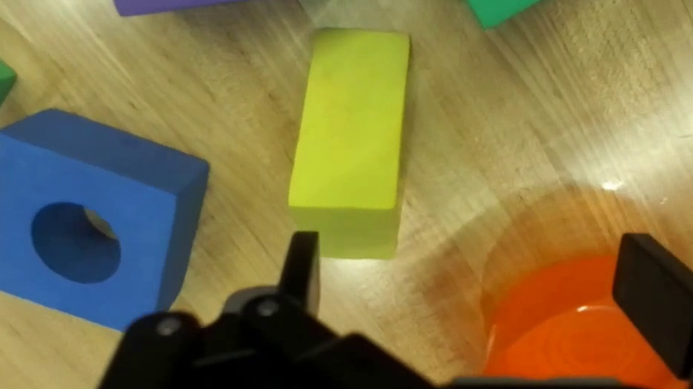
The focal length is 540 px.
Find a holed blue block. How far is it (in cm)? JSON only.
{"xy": [69, 165], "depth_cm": 21.2}
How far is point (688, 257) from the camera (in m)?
0.238
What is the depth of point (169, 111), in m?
0.239
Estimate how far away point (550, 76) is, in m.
0.214
